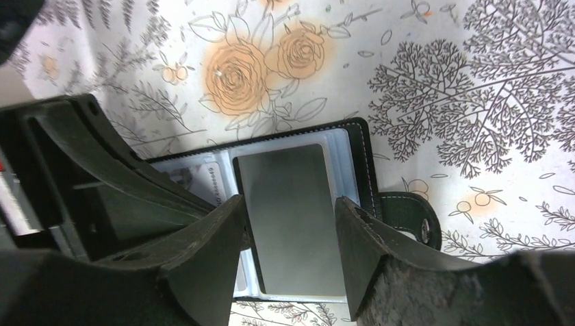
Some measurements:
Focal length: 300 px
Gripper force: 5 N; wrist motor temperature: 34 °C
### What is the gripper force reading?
The gripper force reading is 5 N.

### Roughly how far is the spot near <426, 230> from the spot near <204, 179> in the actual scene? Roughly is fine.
Roughly 13 centimetres in a straight line.

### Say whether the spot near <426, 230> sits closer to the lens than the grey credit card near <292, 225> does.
Yes

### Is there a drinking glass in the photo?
No, there is no drinking glass in view.

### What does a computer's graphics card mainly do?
It processes and produces the images that are shown on the screen.

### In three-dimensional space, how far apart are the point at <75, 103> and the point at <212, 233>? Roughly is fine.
Straight line: 11 centimetres.

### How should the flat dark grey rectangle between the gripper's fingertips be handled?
Hold it gently by its edges and move it straight along its flat plane so it doesn't bend or get scratched.

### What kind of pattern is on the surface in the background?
It has a printed pattern of orange flowers, leaves and branching sprigs on a pale background.

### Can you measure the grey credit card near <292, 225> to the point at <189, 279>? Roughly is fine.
roughly 11 centimetres

